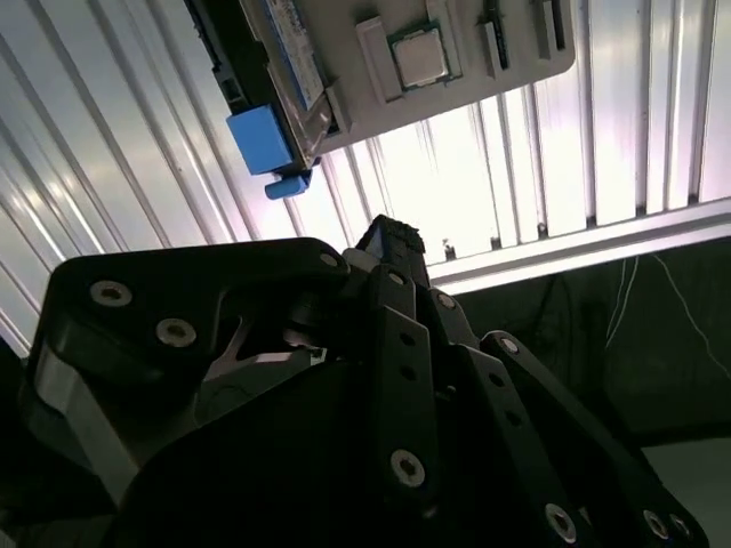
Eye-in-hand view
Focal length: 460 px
Query: I need the width of the small chip at pixel <419, 51>.
A. 16 mm
B. 31 mm
Result: B.
Query: From where this photo was taken, how far away is the small chip at pixel <419, 51>?
A. 168 mm
B. 303 mm
Result: B.
